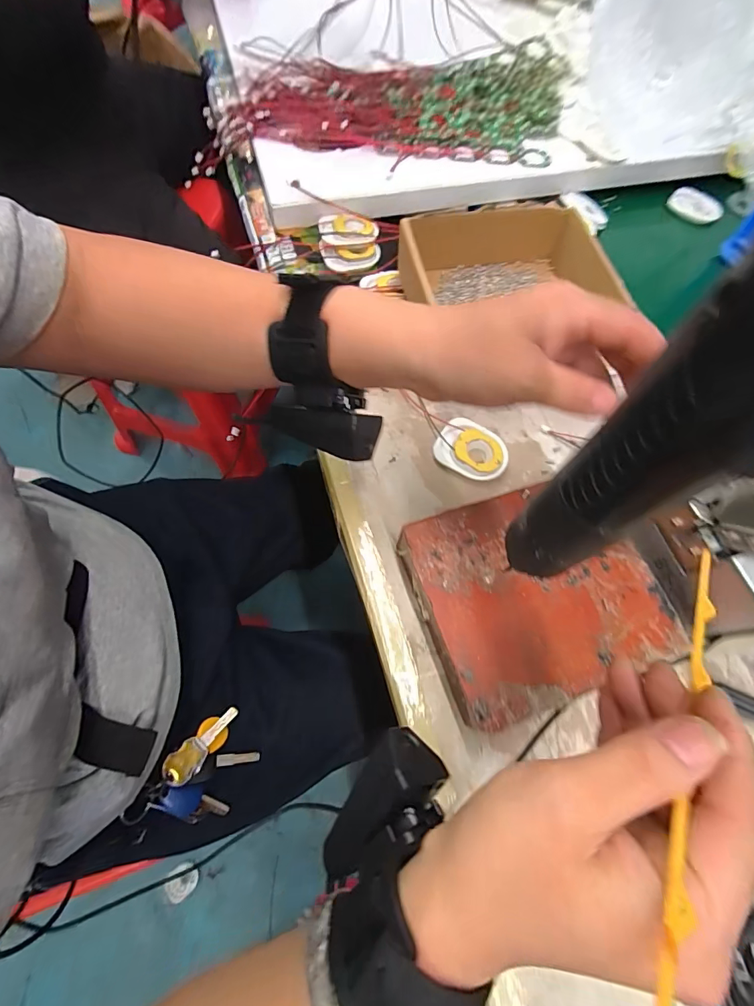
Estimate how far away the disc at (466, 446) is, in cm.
34.3
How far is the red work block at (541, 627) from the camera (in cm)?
28.1
